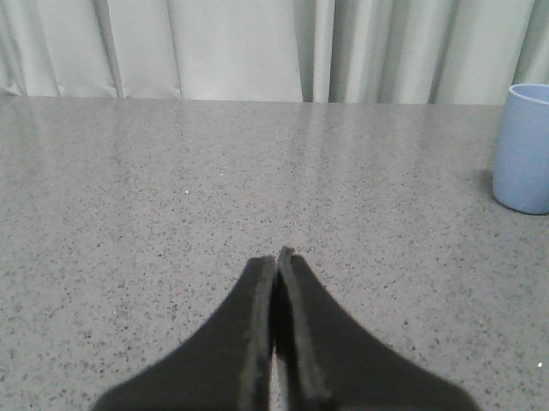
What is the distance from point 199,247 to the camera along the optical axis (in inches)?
12.57

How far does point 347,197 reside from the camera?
0.40 meters

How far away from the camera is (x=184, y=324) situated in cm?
25.1

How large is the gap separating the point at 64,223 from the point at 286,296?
0.30 meters

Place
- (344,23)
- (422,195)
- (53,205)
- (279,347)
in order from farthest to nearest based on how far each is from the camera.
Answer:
1. (344,23)
2. (422,195)
3. (53,205)
4. (279,347)

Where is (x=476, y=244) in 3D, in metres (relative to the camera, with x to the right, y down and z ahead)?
(0.161, 0.047, 0.339)

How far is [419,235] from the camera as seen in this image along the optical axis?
1.146ft

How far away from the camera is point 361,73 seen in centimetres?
69.0

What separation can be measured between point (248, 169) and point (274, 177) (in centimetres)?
3.3

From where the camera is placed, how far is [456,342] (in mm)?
248

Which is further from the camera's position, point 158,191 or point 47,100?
point 47,100

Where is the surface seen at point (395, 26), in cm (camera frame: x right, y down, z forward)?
(19.7, -26.1, 69.2)

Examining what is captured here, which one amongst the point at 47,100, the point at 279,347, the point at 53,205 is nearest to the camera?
the point at 279,347

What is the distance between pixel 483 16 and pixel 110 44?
577 millimetres

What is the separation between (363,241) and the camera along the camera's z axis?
0.34 metres

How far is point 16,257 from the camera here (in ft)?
0.99

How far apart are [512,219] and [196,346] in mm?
379

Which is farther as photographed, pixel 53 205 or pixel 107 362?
pixel 53 205

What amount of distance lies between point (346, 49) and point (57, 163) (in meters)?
0.47

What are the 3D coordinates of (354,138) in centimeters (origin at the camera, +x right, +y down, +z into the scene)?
(10.4, -6.3, 54.8)

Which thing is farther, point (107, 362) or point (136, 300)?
point (136, 300)

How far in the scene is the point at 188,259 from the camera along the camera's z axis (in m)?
0.31

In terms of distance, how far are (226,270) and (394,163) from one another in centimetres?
26.3
